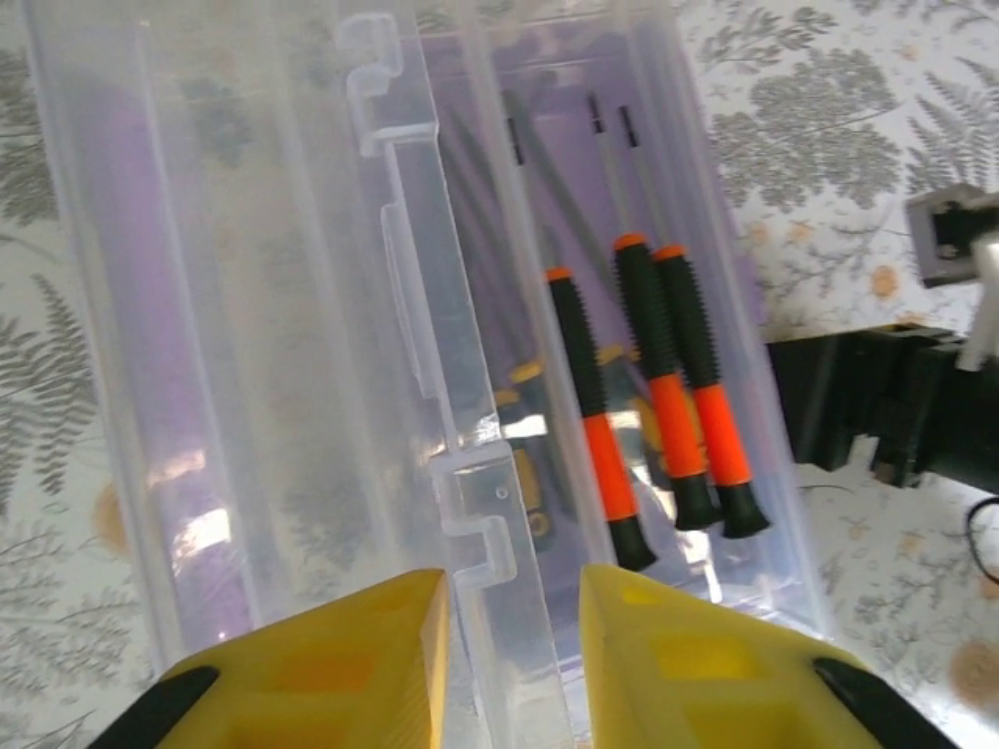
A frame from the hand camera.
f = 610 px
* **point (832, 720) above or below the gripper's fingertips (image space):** below
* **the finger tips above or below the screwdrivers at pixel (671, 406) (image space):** below
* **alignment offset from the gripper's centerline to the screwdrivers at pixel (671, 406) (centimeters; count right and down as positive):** [6.6, 4.8]
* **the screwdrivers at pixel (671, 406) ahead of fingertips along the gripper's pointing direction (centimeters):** 14.8
